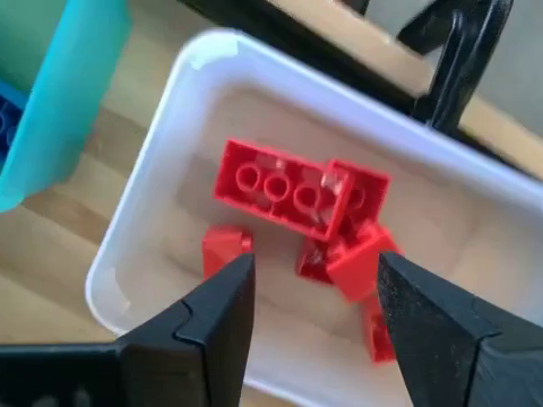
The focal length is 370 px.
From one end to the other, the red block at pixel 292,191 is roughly 6.7 cm.
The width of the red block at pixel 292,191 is 3.2 cm.
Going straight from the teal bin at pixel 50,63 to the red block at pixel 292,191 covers 11.0 cm.
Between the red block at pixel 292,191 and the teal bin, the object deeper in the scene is the red block.
